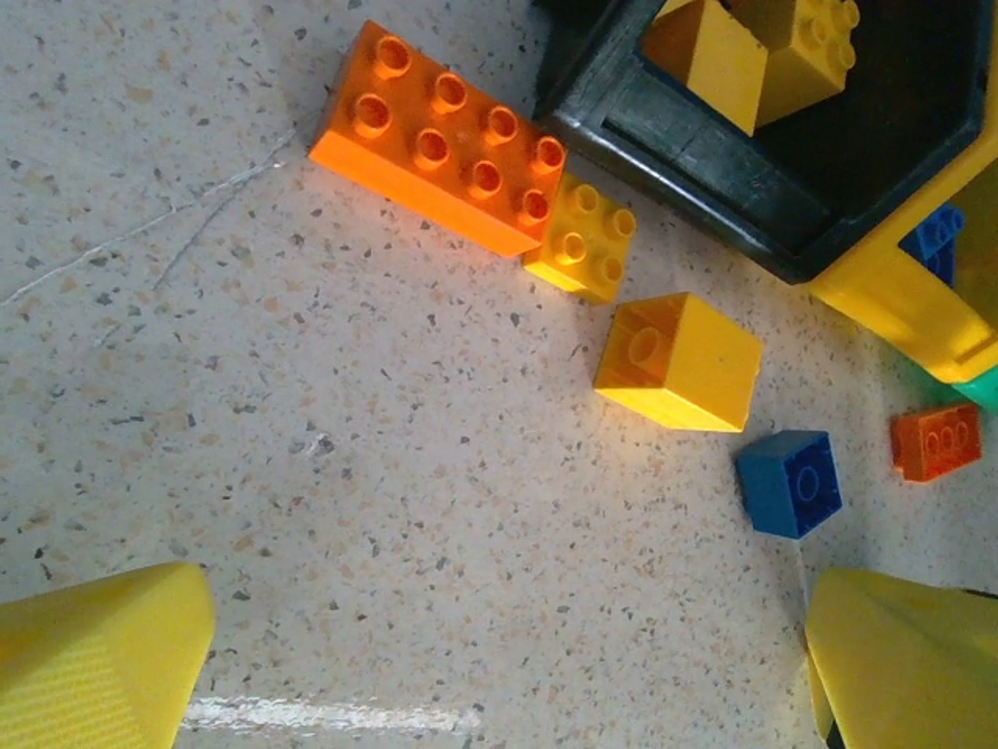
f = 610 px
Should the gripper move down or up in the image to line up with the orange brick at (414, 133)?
Up.
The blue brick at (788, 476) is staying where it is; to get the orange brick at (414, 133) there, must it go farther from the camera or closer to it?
Farther.
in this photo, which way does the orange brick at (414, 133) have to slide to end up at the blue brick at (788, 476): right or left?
Right.
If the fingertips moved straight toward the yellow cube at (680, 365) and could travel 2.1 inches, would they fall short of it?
Yes.
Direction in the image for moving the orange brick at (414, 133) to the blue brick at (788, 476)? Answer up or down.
Down.
